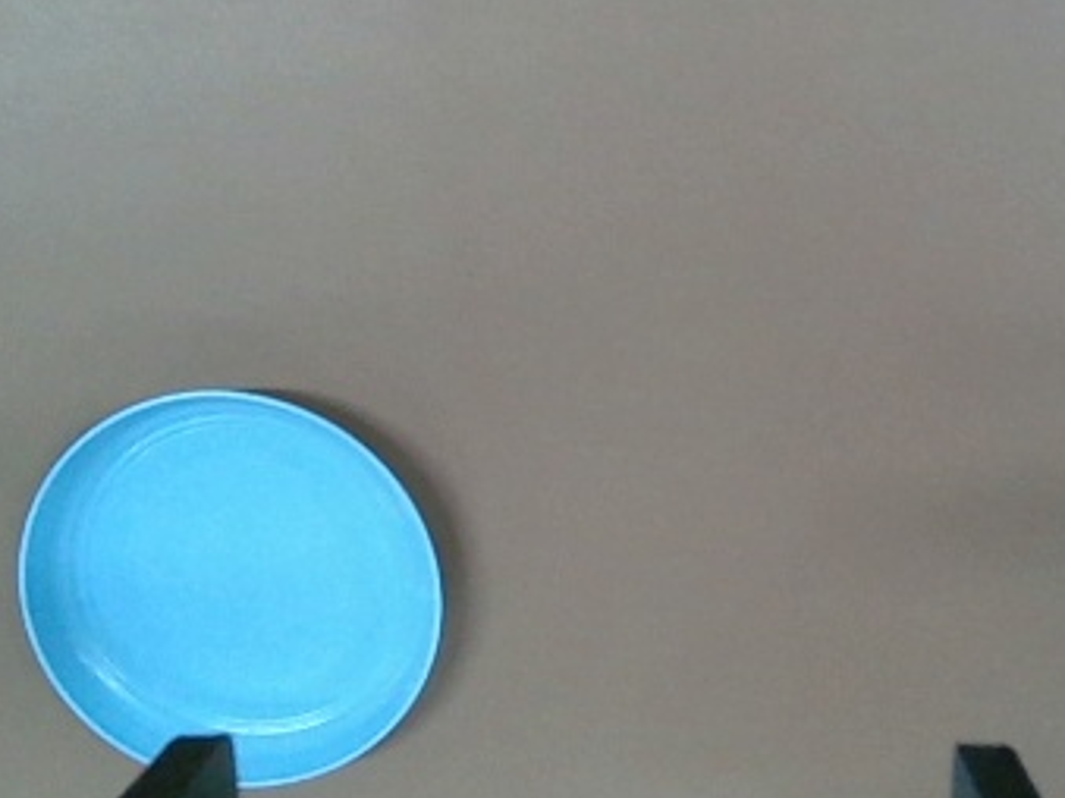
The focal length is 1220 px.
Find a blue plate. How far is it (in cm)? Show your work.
Location: (227, 563)
Edges: (26, 536), (439, 633)
Size in the image = sqrt((439 - 26)^2 + (633 - 536)^2) = 424 px
Real size: about 19.9 cm
Distance = focal length * real size / size in the image = 1220 * 19.9 / 424 = 57.3 cm
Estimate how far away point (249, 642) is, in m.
0.59
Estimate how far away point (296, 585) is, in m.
0.59
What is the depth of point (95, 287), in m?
0.56
